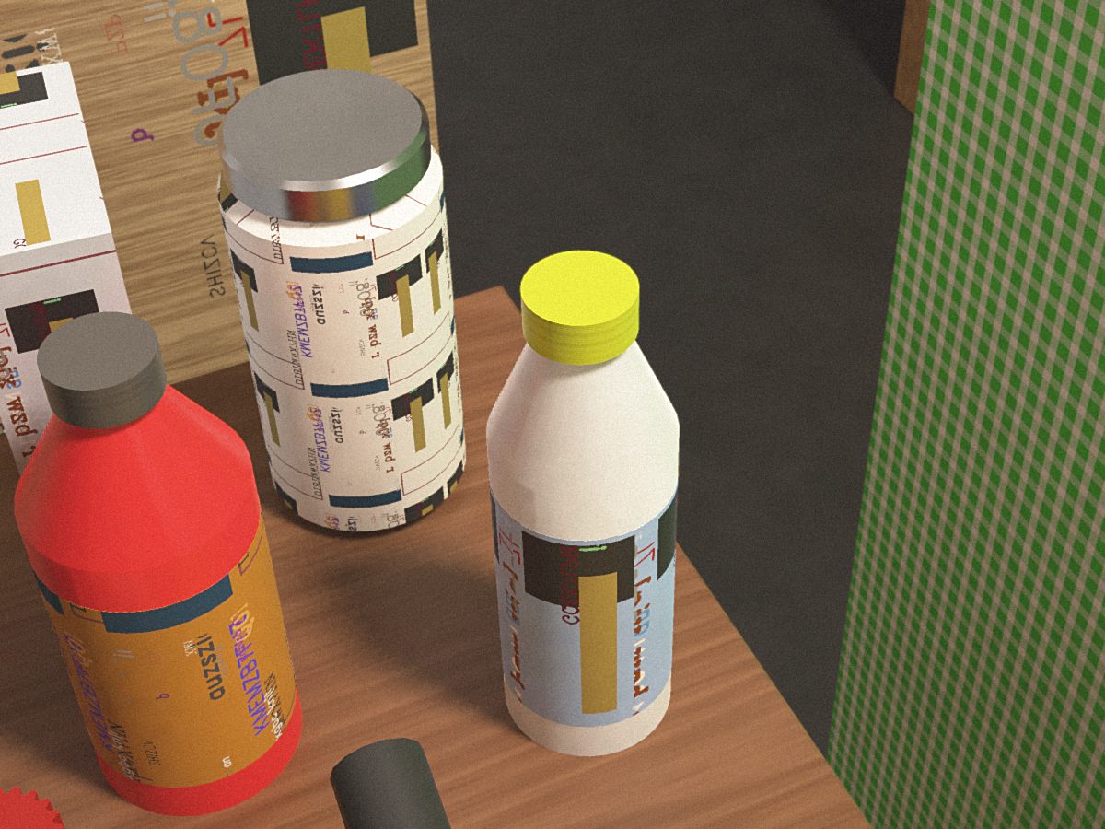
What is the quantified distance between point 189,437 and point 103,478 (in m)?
0.03

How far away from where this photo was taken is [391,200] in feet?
1.69

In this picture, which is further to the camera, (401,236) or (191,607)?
(401,236)

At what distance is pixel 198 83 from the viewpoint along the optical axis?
2.295 ft

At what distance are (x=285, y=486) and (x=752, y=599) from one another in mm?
944

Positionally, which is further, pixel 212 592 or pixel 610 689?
pixel 610 689

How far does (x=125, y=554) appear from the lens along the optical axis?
0.45 meters

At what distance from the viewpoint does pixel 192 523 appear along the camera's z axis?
453 mm

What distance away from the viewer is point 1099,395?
69.2 centimetres

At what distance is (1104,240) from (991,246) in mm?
78

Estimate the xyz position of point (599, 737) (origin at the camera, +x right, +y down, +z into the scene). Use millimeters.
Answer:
(14, 98, 529)

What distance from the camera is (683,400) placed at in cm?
168.1

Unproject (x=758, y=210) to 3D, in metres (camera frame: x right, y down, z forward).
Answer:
(0.223, -0.221, 1.897)

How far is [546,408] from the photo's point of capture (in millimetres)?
451

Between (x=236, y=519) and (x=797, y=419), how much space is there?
1.24 meters

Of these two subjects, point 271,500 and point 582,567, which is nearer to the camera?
point 582,567

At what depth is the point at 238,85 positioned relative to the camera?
0.71 m

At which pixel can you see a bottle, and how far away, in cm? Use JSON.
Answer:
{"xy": [584, 513], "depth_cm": 46.1}
